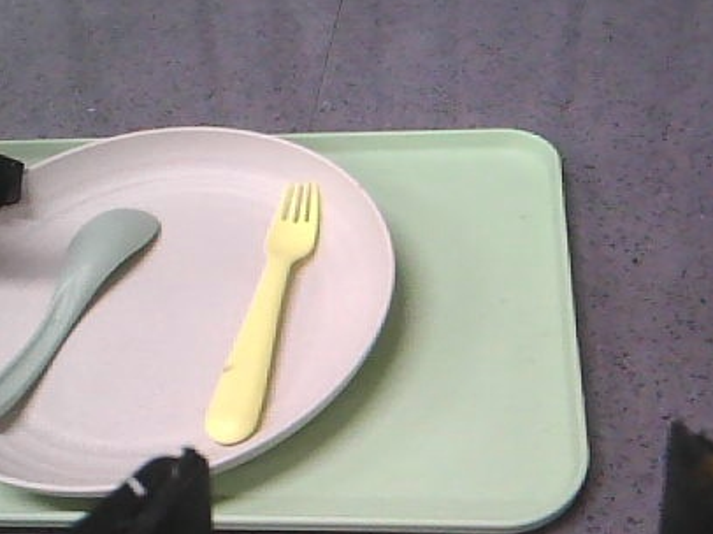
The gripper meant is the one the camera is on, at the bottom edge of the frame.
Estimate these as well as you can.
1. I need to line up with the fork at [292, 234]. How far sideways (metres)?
left by 0.070
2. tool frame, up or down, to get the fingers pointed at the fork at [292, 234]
down
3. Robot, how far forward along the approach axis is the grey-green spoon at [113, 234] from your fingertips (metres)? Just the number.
0.334
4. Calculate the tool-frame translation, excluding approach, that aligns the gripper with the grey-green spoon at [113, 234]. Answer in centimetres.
left by 16.3 and down by 6.9
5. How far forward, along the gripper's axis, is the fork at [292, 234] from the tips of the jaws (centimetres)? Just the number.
33.6
